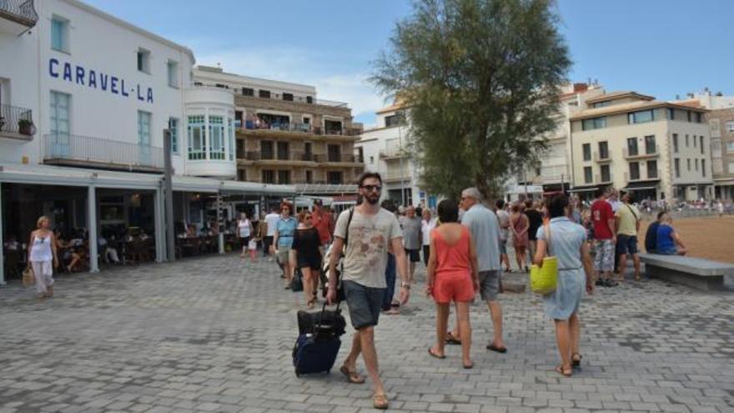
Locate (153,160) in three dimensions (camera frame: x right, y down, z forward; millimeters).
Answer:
(-8952, -1927, 25953)

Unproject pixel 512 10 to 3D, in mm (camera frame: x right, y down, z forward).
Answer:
(3377, -4548, 14336)

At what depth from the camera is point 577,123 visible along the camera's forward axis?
65500 mm

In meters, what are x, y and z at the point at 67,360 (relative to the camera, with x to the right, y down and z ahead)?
(-3.13, 1.61, 6.47)

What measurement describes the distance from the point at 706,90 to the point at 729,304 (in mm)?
81547

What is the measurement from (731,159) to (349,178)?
45502mm

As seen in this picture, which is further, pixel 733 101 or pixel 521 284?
pixel 733 101

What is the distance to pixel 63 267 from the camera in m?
17.2

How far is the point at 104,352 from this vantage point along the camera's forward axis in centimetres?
681

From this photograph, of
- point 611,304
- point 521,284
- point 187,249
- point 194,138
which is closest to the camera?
point 611,304

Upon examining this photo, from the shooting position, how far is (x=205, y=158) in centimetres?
2975

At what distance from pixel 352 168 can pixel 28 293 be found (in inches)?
2114

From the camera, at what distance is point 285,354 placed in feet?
21.5

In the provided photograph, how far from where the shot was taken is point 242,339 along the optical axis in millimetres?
7363

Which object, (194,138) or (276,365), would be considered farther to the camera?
(194,138)

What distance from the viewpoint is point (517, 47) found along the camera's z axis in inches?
564

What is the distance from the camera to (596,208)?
11.1 metres

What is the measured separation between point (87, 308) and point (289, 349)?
16.9ft

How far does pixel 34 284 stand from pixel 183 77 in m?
16.8

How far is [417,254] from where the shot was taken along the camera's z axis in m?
11.9

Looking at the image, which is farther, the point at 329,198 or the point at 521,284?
the point at 329,198

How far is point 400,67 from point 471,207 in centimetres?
952

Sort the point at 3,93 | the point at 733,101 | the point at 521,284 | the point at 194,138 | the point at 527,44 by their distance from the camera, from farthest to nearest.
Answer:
the point at 733,101
the point at 194,138
the point at 3,93
the point at 527,44
the point at 521,284
